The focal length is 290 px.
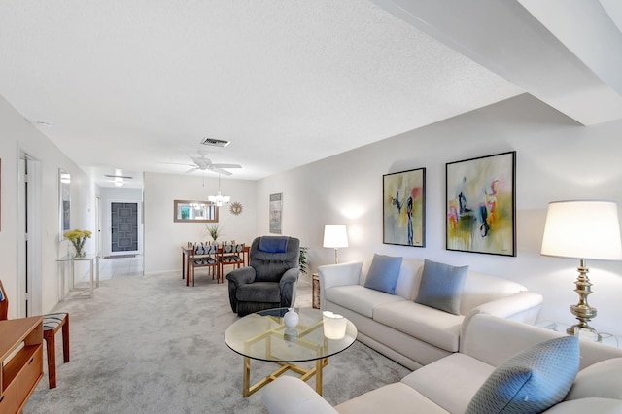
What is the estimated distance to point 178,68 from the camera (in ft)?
6.70

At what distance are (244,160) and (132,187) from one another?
258 inches

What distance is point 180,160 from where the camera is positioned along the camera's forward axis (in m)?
5.27

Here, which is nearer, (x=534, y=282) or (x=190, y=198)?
(x=534, y=282)

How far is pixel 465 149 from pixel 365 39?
182 centimetres

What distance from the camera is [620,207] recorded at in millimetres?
2012

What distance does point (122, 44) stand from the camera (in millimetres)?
1741

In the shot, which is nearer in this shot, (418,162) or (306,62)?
(306,62)

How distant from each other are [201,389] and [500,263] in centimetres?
276

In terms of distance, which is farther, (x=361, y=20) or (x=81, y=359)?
(x=81, y=359)

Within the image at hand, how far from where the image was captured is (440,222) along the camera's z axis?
10.4ft

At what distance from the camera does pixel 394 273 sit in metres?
3.19

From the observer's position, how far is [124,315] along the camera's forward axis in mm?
3805

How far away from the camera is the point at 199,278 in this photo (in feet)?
20.0

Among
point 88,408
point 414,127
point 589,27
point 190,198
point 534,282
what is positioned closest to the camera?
point 589,27

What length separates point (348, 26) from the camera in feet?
5.24

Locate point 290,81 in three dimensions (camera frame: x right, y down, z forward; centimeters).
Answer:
(-16, -98, 223)

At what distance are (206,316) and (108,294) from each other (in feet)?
7.49

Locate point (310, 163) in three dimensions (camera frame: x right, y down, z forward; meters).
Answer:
(-0.01, -0.84, 5.59)

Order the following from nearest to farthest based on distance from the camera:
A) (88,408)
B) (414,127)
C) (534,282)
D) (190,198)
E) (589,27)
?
(589,27)
(88,408)
(534,282)
(414,127)
(190,198)

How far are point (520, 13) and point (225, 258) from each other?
5.95 m

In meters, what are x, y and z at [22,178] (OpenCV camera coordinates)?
(-3.43, -0.34, 3.41)

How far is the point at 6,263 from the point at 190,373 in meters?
2.05
